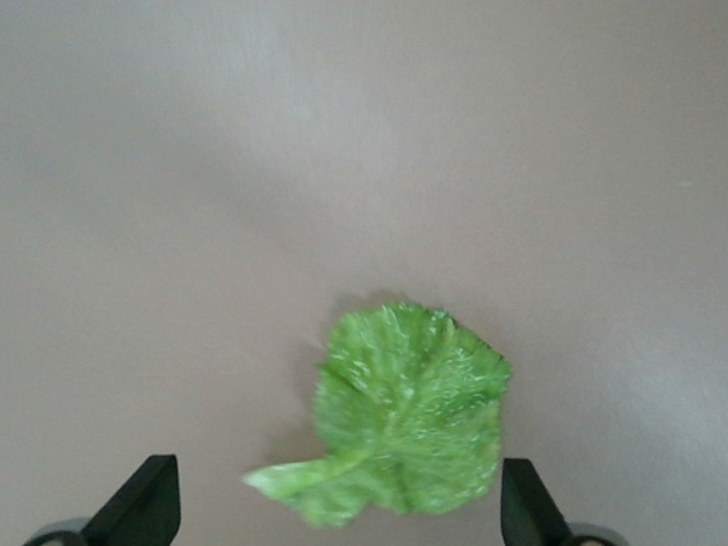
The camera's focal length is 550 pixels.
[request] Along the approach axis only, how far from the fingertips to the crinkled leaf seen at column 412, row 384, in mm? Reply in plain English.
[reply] The crinkled leaf seen at column 412, row 384 lies ahead of the gripper tips, along the gripper axis, by 160 mm.
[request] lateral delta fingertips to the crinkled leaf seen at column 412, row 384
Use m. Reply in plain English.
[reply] The off-center distance of the crinkled leaf seen at column 412, row 384 from the gripper centerline is 0.033 m right.
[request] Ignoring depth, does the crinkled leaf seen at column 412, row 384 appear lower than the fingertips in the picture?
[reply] No.
